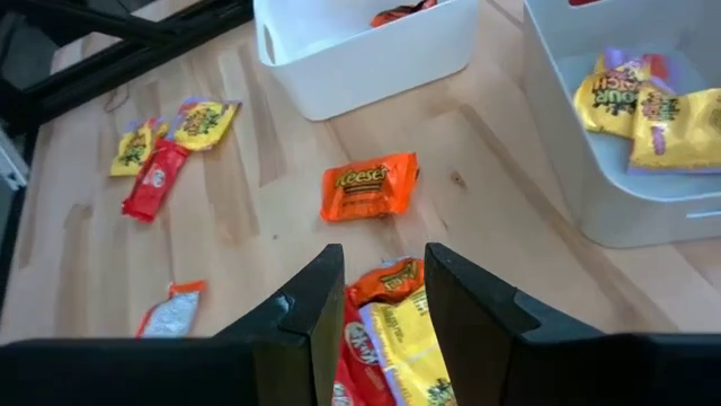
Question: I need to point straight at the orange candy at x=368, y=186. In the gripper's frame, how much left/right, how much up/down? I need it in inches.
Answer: 0.1 left; 1.5 down

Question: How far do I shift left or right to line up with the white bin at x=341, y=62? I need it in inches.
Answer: 1.0 left

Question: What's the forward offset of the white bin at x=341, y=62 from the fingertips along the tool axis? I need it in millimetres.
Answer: 236

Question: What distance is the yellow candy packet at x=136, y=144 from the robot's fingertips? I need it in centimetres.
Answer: 40.2

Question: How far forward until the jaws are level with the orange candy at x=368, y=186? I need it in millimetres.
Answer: 187

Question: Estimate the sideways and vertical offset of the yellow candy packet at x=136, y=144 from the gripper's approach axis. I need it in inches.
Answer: 10.2 left; 1.1 down

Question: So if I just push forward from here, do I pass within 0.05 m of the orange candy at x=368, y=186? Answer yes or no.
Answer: Yes

